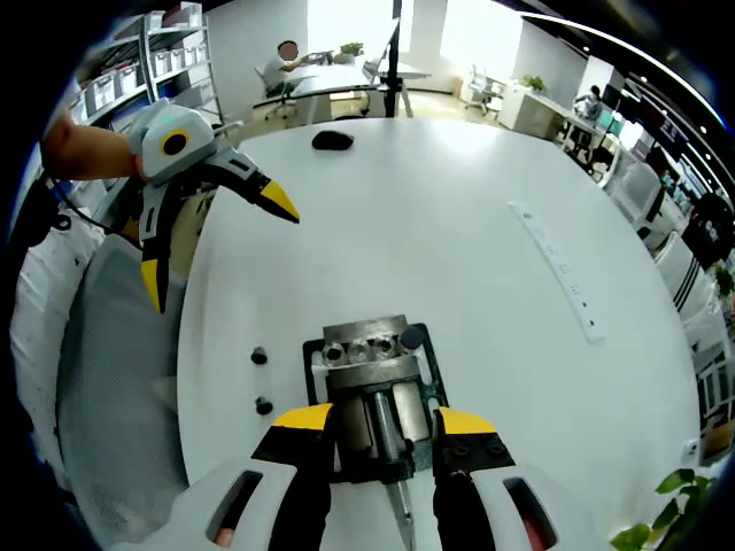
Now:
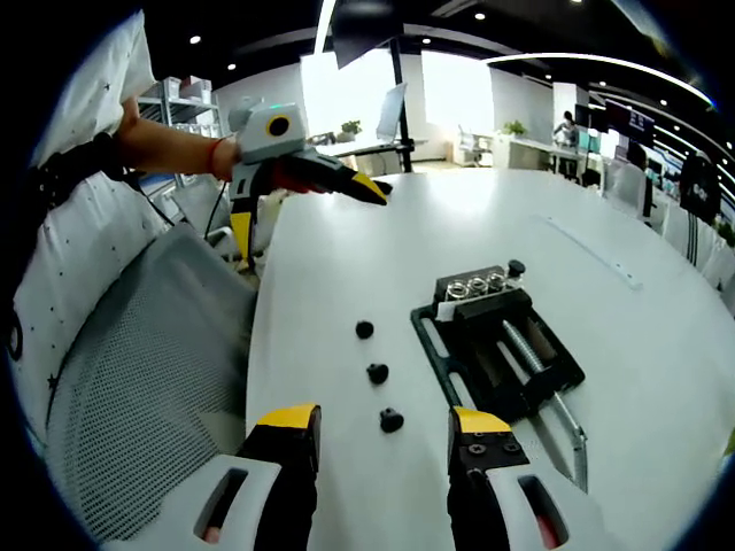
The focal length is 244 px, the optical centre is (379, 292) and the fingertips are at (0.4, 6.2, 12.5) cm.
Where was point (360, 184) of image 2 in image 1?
[269, 200]
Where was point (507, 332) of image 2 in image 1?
[376, 406]
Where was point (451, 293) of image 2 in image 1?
[327, 355]
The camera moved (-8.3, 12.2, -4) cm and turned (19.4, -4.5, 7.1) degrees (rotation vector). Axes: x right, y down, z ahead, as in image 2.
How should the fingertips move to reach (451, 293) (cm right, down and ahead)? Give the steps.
In image 1: (327, 355)
Lens distortion: small
Without the rotation = (327, 355) rotated by (-19.4, 4.5, -7.1) degrees = (355, 460)
Disparity in y = 460 - 293 = 167 px
Pixels from centre = 460 - 292 = 168 px
Depth = (focal length * move down - pixels from centre * move ahead) / disparity = (244 * 12.2 - 168 * (-4)) / 167 = (2976.8 - (-672)) / 167 = 3648.8 / 167 = 21.8 cm
Right of the camera ≈ 6.7 cm
Down from the camera ≈ 0.1 cm
From the fingertips = (right, down, depth) - fingertips = (6.7, 0.1, 21.8) - (0.4, 6.2, 12.5) = (6.3, -6.1, 9.3) cm
Between the fingers? no
